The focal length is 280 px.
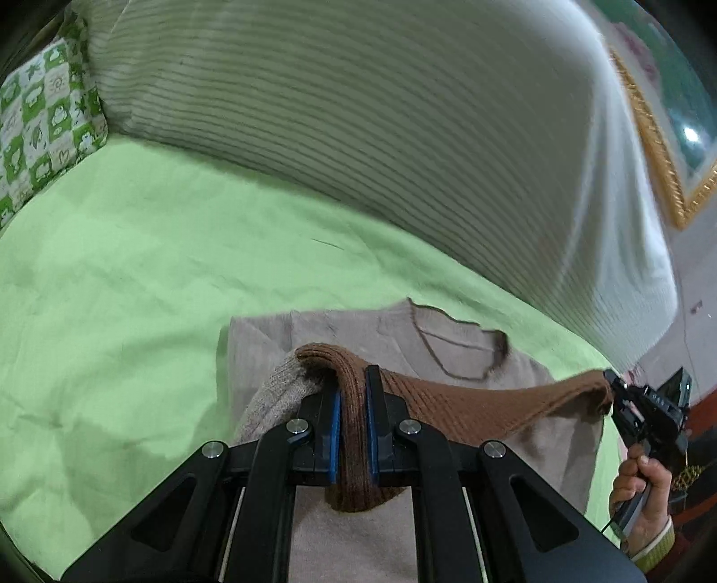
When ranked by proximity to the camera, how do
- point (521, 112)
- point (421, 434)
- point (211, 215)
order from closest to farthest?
point (421, 434) < point (521, 112) < point (211, 215)

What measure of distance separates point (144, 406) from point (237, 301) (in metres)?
0.13

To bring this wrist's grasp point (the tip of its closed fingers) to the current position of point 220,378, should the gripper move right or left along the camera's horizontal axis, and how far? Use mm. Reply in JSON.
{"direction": "left", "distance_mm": 106}

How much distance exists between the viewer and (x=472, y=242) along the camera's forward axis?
0.982 ft

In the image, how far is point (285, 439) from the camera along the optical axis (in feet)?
0.23

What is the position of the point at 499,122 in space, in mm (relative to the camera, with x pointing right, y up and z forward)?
(136, 165, 195)

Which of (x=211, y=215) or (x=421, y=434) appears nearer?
(x=421, y=434)

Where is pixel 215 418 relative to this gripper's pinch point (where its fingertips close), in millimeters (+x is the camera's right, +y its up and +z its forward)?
(-105, -56, 46)

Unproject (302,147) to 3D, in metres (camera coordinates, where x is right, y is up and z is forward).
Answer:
(-0.063, 0.180, 0.292)

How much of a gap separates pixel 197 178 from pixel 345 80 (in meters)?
0.20

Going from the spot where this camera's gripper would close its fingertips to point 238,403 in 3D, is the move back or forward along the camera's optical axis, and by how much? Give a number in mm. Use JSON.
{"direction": "forward", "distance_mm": 35}

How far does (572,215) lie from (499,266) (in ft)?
0.37

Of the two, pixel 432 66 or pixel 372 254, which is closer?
pixel 432 66

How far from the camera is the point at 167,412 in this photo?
0.16 m

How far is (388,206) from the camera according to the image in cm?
30.8

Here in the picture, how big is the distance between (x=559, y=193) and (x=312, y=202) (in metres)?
0.27

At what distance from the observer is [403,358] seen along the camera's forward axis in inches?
9.74

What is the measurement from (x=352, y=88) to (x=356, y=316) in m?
0.23

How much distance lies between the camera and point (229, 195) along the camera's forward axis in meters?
0.27

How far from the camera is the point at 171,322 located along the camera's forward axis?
0.20m

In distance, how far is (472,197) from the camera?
0.26 m

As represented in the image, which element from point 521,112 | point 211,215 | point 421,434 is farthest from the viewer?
point 211,215

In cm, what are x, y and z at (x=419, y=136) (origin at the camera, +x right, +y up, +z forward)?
(6.5, 16.2, 23.8)

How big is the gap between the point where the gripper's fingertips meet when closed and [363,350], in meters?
0.11

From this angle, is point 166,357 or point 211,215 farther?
point 211,215

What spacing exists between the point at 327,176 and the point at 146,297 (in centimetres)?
24.0

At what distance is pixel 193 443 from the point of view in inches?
6.25
